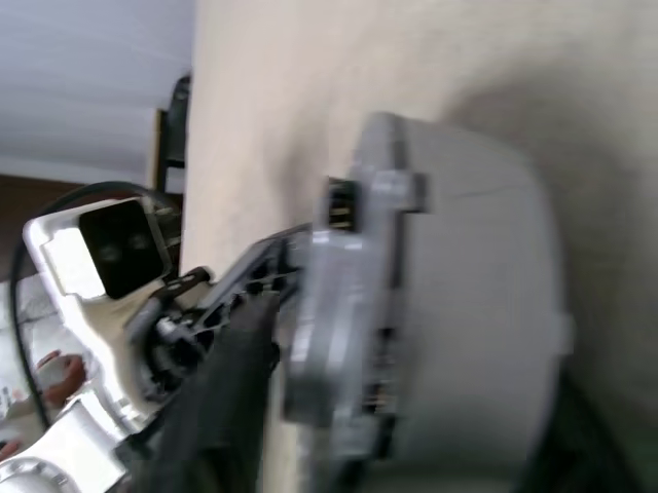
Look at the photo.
From where this photo was taken, how far away is the surface at (573,58)?
Approximately 3.6 inches.
Estimate the distance that separates the surface at (513,296) and the surface at (243,336).
Approximately 1.9 inches.
How far would I have to move to get from the surface at (363,164) to the surface at (439,255) in a straight line?
Approximately 1.1 inches.
